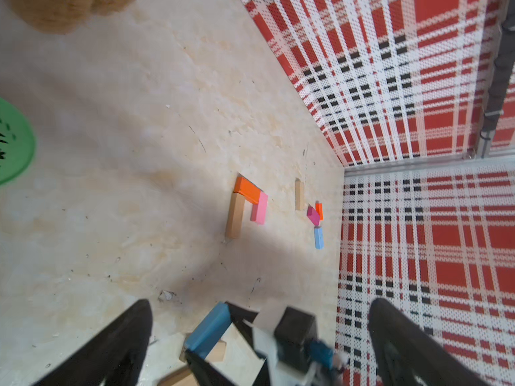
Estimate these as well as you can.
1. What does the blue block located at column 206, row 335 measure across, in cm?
approximately 2.8cm
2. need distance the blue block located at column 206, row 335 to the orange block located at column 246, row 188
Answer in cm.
approximately 23.8cm
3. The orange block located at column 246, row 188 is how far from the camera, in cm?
approximately 42.9cm
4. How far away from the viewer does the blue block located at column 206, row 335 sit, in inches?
approximately 9.7in
